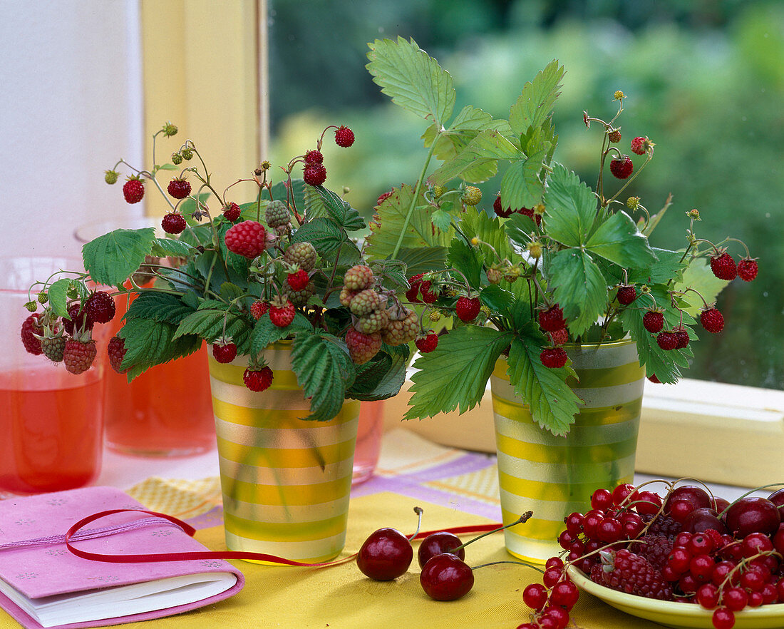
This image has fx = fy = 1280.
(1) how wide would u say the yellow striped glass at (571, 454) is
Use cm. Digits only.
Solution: 7.3
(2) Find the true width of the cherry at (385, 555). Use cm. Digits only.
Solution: 2.3
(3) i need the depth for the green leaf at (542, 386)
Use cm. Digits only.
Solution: 56.3
